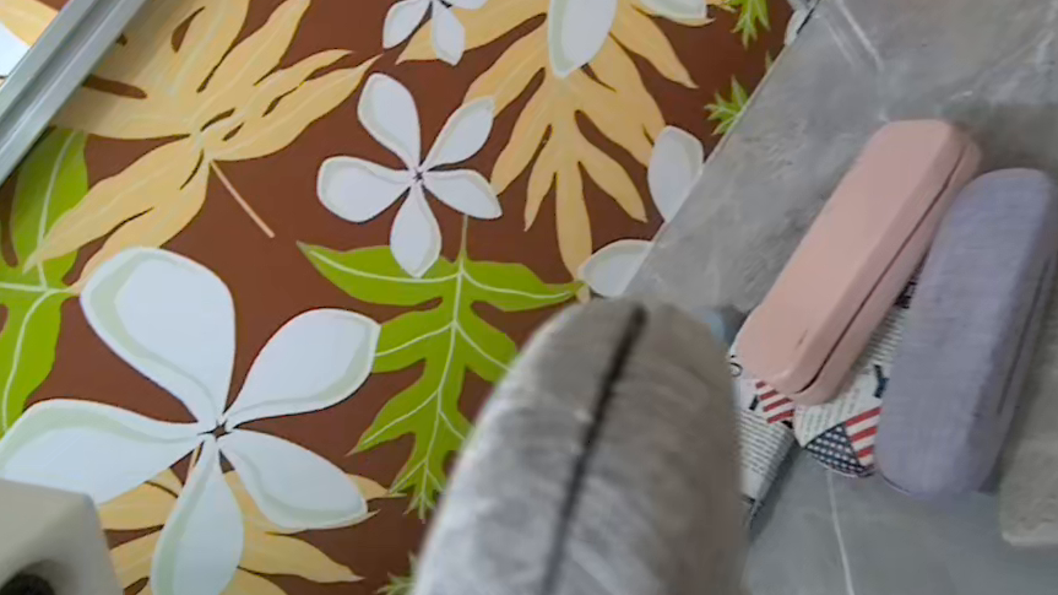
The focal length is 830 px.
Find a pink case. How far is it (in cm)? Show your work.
Position in the image: (842, 280)
Opposite edges: (774, 386), (941, 122)
Size in pixels = √((941 − 774)² + (386 − 122)²) = 312 px
Physical size ≈ 16.0 cm
Distance from the camera = focal length × physical size / size in pixels = 830 × 16.0 / 312 = 42.6 cm
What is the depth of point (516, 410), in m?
0.070
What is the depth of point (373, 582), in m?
0.710
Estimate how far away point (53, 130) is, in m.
0.513
